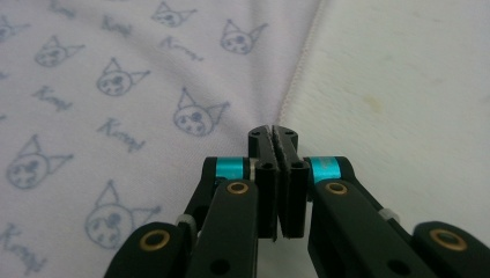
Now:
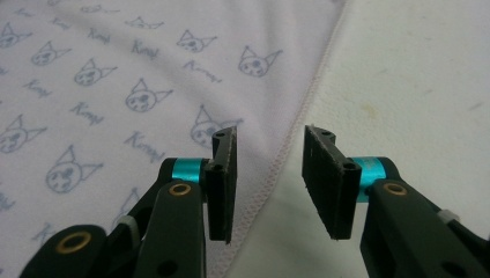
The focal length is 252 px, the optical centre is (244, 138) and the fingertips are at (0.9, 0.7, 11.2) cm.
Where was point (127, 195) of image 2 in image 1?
[102, 188]
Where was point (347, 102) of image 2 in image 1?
[348, 94]
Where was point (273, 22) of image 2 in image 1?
out of view
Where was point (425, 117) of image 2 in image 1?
[434, 111]
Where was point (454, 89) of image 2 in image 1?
[466, 79]
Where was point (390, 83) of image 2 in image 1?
[395, 72]
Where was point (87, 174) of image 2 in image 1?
[55, 166]
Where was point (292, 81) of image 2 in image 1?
[279, 58]
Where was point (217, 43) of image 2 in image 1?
[197, 16]
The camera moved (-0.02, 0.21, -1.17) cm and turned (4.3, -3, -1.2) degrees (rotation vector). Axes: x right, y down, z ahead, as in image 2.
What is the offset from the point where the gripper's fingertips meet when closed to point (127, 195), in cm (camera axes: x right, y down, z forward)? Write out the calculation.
Same point in image 1: (102, 188)
Lens distortion: small
Without the rotation = (102, 188) rotated by (-4.3, 3, 1.2) degrees = (115, 203)
Shift in x = 115 − 127 = -12 px
Pixels from centre = 115 − 244 = -129 px
Depth = (focal length × move right − pixels from centre × move ahead) ÷ shift = (252 × (-0.02) − (-129) × (-1.17)) ÷ (-12) = (-5.04 − 150.93) ÷ (-12) = -155.97 ÷ (-12) = 13.0 cm
Right of the camera = (x − centre x) × depth ÷ focal length = (127 − 244) × 13.0 ÷ 252 = -6.0 cm
Down from the camera = (y − centre y) × depth ÷ focal length = (195 − 138) × 13.0 ÷ 252 = 2.9 cm
From the fingertips = (right, down, depth) − fingertips = (-6.0, 2.9, 13.0) − (0.9, 0.7, 11.2) = (-6.9, 2.2, 1.8) cm
Between the fingers? no
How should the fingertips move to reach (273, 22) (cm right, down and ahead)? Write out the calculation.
Same point in image 1: out of view, so can't triangulate
Depth by eye ≈ 19.2 cm
Right of the camera = (x − centre x) × depth ÷ focal length = (273 − 244) × 19.2 ÷ 252 = 2.2 cm
Down from the camera = (y − centre y) × depth ÷ focal length = (22 − 138) × 19.2 ÷ 252 = -8.8 cm
From the fingertips = (right, down, depth) − fingertips = (2.2, -8.8, 19.2) − (0.9, 0.7, 11.2) = (1.3, -9.5, 8.0) cm
Between the fingers? no
